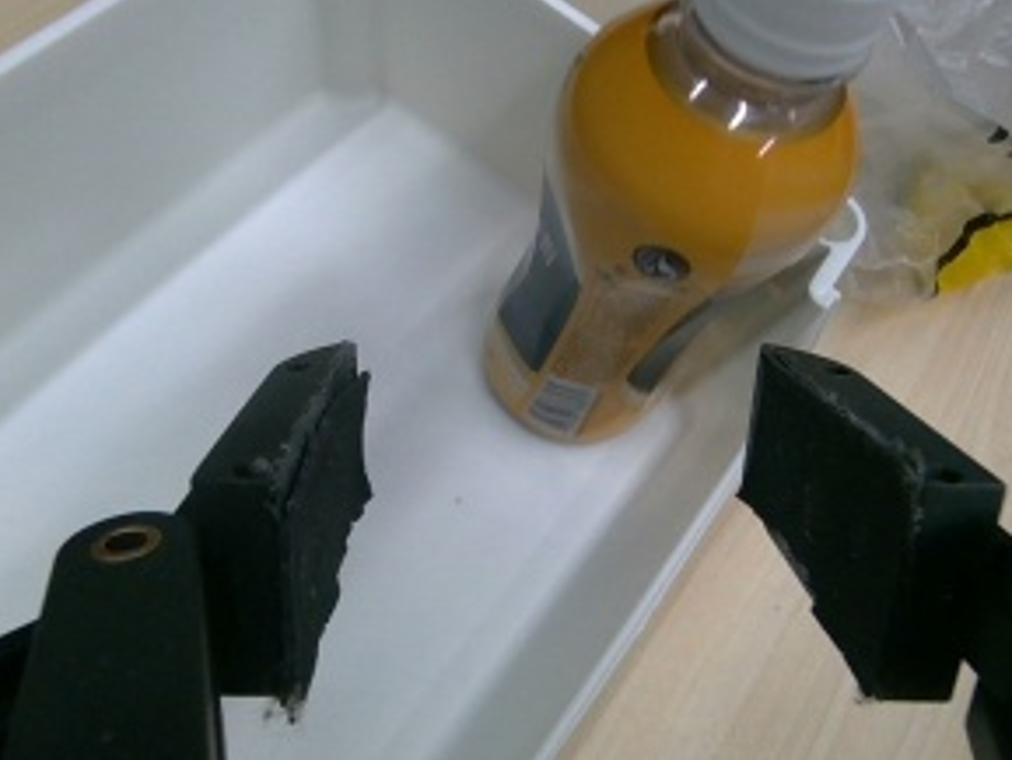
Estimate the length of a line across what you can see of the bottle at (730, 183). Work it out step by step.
Physical span ≈ 5.3 cm
Opposite edges: (558, 127), (830, 216)
Apparent span = √((830 - 558)² + (216 - 127)²) = 286 px
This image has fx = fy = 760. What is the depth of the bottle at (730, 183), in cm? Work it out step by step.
Depth = focal length · physical span / apparent span = 760 · 5.3 / 286 = 14.1 cm
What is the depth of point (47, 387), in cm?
23.4
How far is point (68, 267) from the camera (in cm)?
23.9
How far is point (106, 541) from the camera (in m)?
0.067
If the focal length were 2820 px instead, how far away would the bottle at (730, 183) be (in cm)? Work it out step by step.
Depth = focal length · physical span / apparent span = 2820 · 5.3 / 286 = 52.3 cm
